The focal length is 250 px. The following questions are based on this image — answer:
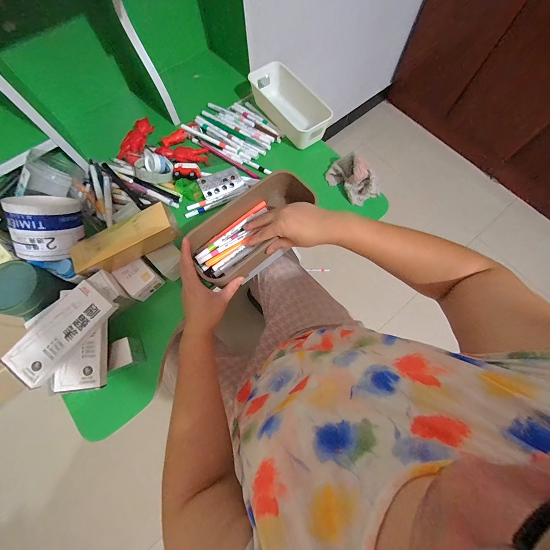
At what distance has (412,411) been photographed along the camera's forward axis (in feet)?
0.772

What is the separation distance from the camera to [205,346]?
40.7 centimetres

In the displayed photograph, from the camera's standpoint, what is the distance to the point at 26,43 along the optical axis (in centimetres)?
47.9

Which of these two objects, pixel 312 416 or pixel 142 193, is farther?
pixel 142 193

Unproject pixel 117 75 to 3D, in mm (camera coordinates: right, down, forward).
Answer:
(-367, -464, 584)

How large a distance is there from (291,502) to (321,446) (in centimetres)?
5.5

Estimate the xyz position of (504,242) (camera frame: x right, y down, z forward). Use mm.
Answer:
(1235, -173, 1353)

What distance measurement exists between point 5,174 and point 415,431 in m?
0.726

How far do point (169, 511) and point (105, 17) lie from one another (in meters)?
0.869

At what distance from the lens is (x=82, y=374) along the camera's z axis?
1.199 feet

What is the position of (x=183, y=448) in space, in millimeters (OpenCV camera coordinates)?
(-124, 235, 340)

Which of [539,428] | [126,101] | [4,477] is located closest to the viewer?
[539,428]

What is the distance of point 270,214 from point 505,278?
338 mm

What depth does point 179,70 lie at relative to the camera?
625mm

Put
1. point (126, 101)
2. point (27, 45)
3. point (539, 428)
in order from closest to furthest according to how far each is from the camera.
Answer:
point (539, 428) < point (27, 45) < point (126, 101)

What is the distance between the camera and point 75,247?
42.0 cm

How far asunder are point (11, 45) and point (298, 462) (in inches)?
32.58

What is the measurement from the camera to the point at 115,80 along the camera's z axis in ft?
1.929

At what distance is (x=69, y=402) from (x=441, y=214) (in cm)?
178.3

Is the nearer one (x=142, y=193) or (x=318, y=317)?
(x=142, y=193)

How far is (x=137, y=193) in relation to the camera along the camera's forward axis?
504 mm

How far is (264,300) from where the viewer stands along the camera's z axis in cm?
66.0
